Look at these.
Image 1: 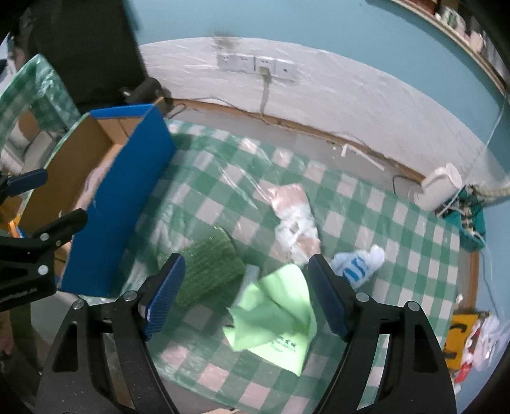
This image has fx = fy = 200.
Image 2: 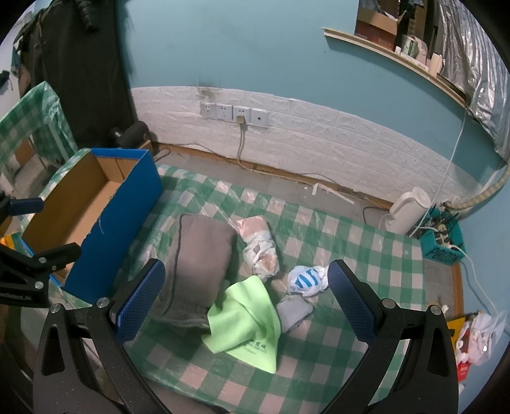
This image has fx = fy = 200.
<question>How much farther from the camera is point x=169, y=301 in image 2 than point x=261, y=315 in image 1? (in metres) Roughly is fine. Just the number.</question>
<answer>0.04</answer>
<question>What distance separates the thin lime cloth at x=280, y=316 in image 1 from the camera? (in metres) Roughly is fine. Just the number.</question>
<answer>0.19</answer>
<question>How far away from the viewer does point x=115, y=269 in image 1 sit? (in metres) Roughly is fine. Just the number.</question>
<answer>0.25</answer>
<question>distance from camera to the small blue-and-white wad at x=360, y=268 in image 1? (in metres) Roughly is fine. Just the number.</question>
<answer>0.21</answer>
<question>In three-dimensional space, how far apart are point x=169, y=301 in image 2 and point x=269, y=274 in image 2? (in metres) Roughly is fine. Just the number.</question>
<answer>0.15</answer>
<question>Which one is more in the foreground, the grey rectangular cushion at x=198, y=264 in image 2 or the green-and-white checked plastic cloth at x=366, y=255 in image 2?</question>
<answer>grey rectangular cushion</answer>
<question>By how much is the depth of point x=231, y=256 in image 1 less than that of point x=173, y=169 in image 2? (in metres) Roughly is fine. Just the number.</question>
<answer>0.20</answer>
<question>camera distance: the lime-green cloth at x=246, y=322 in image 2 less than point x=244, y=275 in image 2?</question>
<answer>Yes.</answer>
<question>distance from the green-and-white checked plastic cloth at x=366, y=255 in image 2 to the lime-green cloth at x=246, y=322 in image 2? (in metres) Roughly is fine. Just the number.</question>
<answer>0.28</answer>
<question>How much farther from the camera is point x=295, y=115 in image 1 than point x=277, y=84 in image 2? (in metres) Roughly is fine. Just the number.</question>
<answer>0.14</answer>
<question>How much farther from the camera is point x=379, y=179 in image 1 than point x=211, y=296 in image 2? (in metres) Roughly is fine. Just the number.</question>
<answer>0.50</answer>
